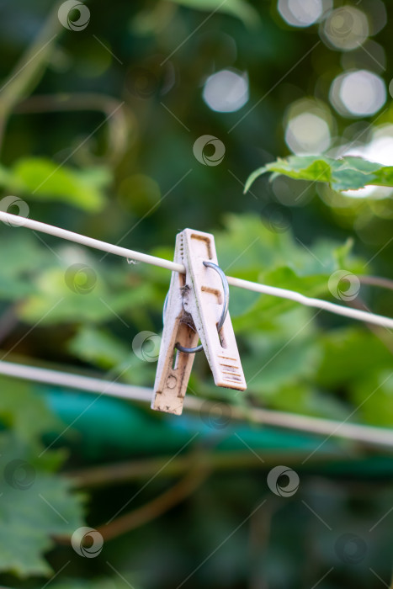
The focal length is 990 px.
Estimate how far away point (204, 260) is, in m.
0.39
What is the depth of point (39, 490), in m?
0.52
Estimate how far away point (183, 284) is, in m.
0.38
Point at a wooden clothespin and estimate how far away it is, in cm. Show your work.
Pixel: (195, 323)
Edges: (180, 414), (202, 232)
Size in pixels = √((202 - 180)² + (414 - 232)²) = 183 px
Physical size ≈ 7.0 cm
Distance from the camera = focal length · physical size / size in pixels = 990 · 7.0 / 183 = 37.9 cm
